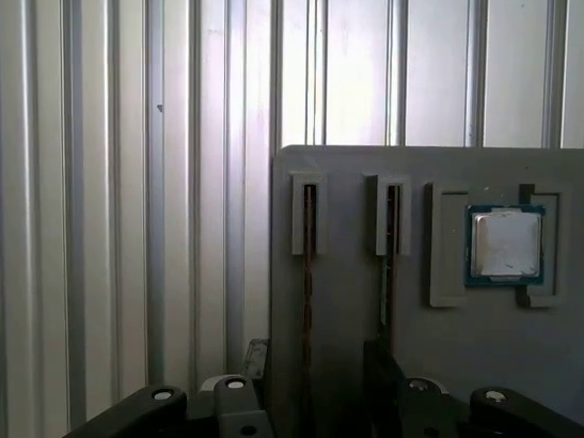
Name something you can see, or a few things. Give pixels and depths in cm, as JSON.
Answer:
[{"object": "ram", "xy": [310, 271], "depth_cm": 20.0}, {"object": "square silver CPU chip", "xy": [504, 244], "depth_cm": 19.3}, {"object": "grey holder plate", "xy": [458, 368], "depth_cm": 20.7}]

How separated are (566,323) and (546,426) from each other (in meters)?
0.141

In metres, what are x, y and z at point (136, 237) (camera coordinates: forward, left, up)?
(0.208, 0.077, -0.009)

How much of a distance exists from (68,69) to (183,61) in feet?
0.186

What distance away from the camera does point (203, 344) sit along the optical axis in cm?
21.1

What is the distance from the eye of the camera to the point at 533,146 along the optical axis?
0.685 ft

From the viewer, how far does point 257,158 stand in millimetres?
207

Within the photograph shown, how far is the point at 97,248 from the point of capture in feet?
0.683

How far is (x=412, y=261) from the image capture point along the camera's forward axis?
203 millimetres

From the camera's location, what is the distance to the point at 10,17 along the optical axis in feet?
0.666

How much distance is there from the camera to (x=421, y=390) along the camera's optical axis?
10.8cm

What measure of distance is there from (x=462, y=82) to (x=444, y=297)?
105 mm

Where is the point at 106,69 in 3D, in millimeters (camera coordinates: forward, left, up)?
(205, 91, 73)

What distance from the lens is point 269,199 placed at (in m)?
0.208

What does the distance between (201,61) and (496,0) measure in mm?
148
